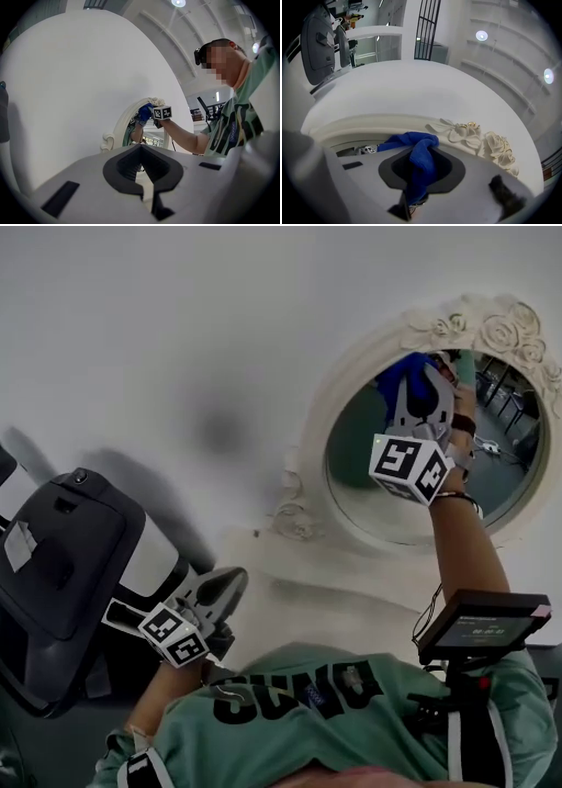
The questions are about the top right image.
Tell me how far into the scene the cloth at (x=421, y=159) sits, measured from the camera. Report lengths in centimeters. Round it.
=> approximately 7cm
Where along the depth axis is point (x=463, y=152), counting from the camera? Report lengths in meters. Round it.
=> approximately 0.10m
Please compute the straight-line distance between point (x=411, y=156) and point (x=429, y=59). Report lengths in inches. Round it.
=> approximately 130in
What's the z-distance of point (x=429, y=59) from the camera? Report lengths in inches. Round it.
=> approximately 95in
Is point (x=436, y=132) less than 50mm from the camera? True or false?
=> false
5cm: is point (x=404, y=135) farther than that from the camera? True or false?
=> true
